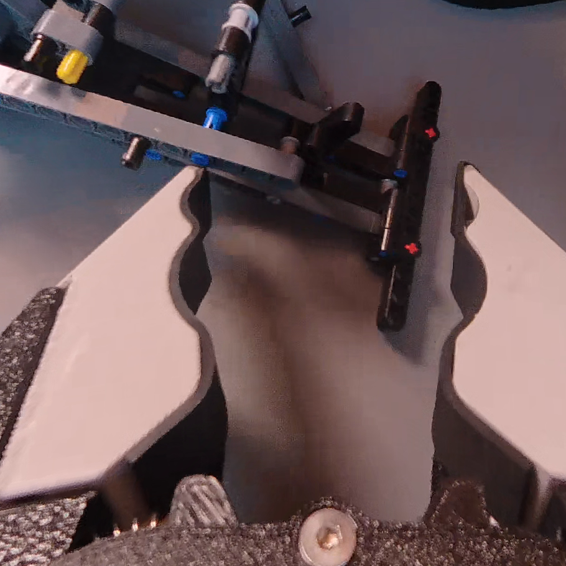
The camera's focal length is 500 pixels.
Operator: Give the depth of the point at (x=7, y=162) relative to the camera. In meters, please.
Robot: 0.166
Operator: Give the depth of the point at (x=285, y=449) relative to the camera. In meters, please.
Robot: 0.160
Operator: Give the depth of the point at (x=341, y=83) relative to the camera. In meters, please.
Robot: 0.196
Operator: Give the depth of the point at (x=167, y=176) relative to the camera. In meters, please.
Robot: 0.174
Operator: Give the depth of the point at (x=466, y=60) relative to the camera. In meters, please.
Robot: 0.211
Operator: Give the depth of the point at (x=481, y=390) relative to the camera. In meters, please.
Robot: 0.072
